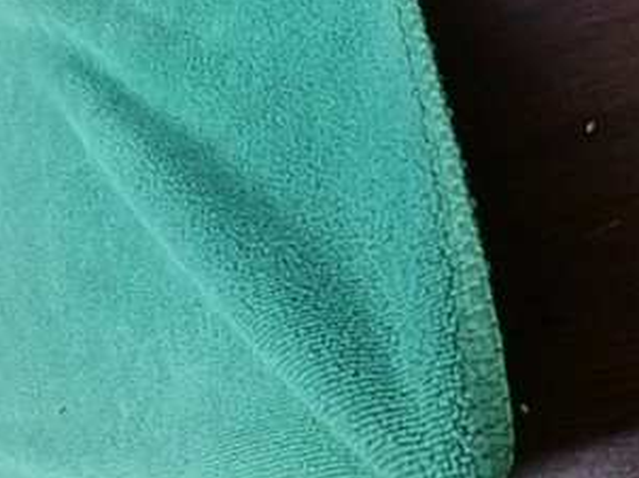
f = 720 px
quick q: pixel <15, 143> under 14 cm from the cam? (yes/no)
No.
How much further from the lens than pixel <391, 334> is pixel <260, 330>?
2.4 cm.
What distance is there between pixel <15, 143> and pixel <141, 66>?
9.3 cm.
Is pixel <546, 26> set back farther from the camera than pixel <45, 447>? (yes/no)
No.
